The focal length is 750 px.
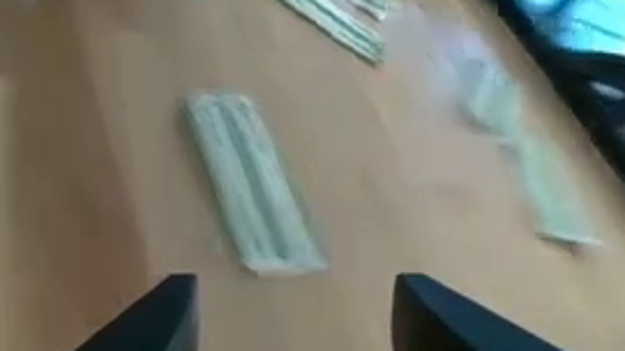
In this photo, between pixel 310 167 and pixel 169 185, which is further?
pixel 310 167

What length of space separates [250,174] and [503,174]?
0.541 feet

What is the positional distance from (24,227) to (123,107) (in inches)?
2.99

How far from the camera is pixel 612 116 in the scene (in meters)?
0.490

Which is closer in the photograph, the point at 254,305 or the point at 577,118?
the point at 254,305

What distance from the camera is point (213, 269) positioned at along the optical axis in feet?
0.798

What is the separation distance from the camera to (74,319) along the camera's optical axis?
0.202 m

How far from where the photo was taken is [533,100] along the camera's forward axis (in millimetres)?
491

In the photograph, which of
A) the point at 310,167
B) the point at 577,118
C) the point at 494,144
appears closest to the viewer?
the point at 310,167

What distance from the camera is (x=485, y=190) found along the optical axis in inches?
14.80

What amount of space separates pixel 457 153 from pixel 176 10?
15.8 cm

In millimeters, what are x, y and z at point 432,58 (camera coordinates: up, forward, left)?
(70, 457, -70)

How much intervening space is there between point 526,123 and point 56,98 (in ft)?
0.980

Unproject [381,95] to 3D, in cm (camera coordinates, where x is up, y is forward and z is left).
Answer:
(4.1, 39.1, -3.4)

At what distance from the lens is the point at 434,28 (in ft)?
1.615

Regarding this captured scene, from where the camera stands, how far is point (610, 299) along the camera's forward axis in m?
0.364

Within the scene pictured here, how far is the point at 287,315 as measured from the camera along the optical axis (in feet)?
0.808

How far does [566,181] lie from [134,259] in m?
0.284

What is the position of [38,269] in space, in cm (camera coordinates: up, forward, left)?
(-2.7, 20.7, 7.9)

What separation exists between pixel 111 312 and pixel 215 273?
0.042 metres

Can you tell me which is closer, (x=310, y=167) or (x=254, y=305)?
(x=254, y=305)

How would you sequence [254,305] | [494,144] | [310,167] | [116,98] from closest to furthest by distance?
[254,305] → [116,98] → [310,167] → [494,144]

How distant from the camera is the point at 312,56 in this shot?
38.3cm
